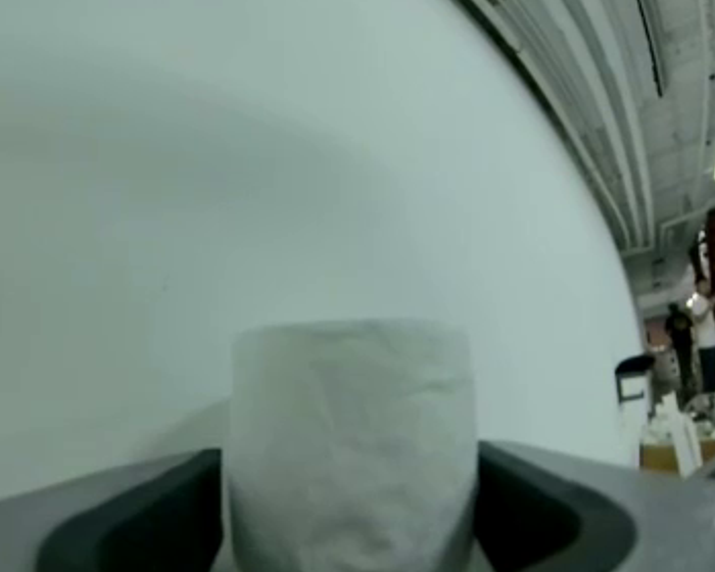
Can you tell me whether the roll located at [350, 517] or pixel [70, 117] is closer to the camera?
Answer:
the roll located at [350, 517]
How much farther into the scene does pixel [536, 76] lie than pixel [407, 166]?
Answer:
about 966 millimetres
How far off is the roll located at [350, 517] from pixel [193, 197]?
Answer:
about 146 millimetres
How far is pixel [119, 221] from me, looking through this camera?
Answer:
about 109 millimetres
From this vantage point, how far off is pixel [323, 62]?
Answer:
about 244 millimetres
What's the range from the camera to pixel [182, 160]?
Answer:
about 135 millimetres
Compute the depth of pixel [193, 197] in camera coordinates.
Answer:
about 136 millimetres
